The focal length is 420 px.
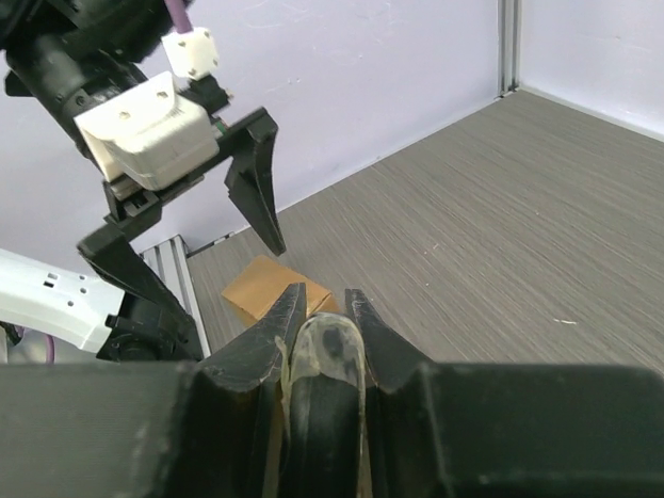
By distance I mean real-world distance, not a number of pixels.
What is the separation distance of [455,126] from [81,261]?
2.318 ft

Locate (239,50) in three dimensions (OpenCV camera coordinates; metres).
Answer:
(-0.139, -0.297, 0.622)

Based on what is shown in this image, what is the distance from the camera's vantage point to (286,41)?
0.640 m

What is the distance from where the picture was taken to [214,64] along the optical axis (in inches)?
7.94

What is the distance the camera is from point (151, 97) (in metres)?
0.190

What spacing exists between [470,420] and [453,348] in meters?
0.457

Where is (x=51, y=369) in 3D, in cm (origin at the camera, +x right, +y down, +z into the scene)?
(-2.3, 1.0, 3.4)

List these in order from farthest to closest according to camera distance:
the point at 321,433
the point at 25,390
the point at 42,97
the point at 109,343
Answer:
the point at 109,343
the point at 42,97
the point at 321,433
the point at 25,390

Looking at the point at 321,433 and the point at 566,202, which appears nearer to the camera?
the point at 321,433

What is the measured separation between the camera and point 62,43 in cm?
24.3

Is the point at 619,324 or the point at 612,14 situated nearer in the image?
the point at 619,324

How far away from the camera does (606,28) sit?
627mm

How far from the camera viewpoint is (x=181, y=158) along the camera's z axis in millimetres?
195

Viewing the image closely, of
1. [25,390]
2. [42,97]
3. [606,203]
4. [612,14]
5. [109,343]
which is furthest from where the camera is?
[612,14]

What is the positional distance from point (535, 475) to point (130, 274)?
11.05 inches

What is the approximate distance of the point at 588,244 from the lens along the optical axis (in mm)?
507

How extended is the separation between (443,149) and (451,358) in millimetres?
407

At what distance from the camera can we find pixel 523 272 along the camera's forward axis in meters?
0.505

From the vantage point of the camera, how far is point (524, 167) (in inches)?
25.07

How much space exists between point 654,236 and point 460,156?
0.304 meters

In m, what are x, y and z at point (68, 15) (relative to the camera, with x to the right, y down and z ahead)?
(-0.149, -0.133, 0.235)

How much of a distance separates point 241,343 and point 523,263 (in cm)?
49.4

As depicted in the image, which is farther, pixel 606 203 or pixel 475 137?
pixel 475 137
